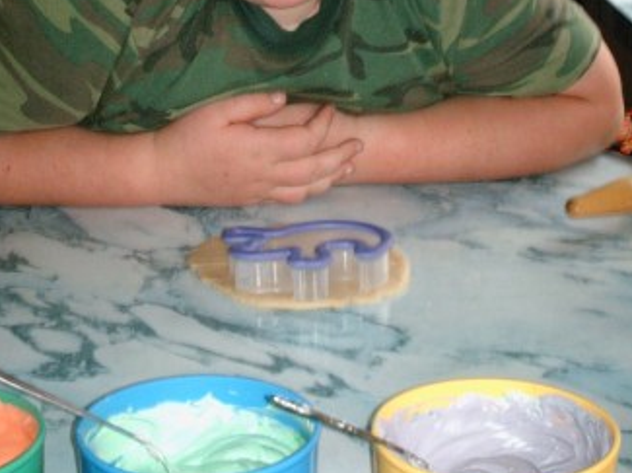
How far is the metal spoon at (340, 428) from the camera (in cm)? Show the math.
Edge pixels: (268, 396), (427, 463)
True size across the line of sight ≈ 7.4 cm
Apparent size = sqrt((427 - 268)^2 + (463 - 396)^2) = 173 px
Focal length ≈ 2320 px
Depth = focal length * true size / apparent size = 2320 * 7.4 / 173 = 99.2 cm
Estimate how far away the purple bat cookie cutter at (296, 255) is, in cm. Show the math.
Edge pixels: (227, 266), (390, 253)
True size across the line of sight ≈ 8.6 cm
Apparent size = sqrt((390 - 227)^2 + (266 - 253)^2) = 164 px
Depth = focal length * true size / apparent size = 2320 * 8.6 / 164 = 121.7 cm
